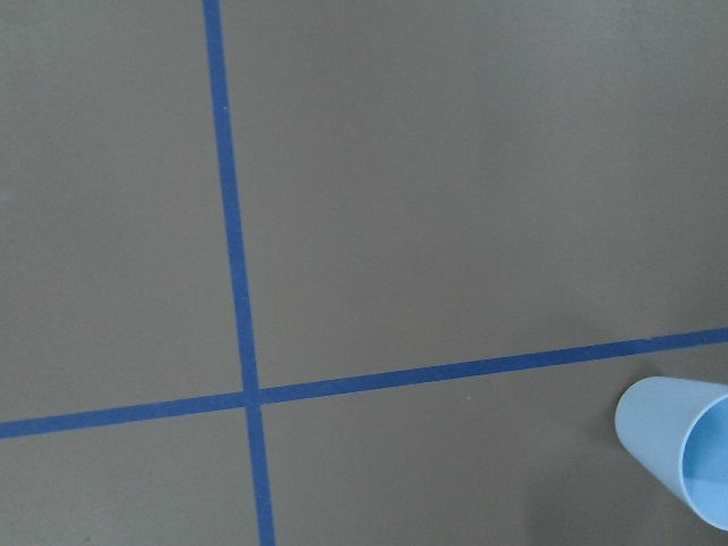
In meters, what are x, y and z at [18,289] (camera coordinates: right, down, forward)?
(-0.216, 0.009, 0.330)

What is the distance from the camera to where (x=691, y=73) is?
358 millimetres

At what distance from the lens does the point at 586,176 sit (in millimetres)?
355

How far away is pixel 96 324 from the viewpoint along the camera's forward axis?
0.334m

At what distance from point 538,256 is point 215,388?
23.0cm

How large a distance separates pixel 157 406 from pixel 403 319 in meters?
0.168

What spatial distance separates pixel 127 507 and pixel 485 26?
15.33 inches

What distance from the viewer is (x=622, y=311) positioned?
35.9cm

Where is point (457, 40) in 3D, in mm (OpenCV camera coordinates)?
(61, -154, 345)

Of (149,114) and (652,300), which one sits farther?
(652,300)

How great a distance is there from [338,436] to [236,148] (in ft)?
0.650

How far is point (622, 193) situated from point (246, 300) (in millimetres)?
261

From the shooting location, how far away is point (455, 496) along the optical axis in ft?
1.164

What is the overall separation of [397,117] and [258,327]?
0.535 feet

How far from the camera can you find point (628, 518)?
36.5 cm

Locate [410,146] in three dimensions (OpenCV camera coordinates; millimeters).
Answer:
(30, -84, 345)

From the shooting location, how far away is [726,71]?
36.0 cm

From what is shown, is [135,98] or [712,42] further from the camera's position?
[712,42]

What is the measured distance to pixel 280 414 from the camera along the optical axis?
0.344 meters

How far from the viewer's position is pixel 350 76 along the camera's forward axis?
341 mm

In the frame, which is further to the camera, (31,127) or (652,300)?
(652,300)
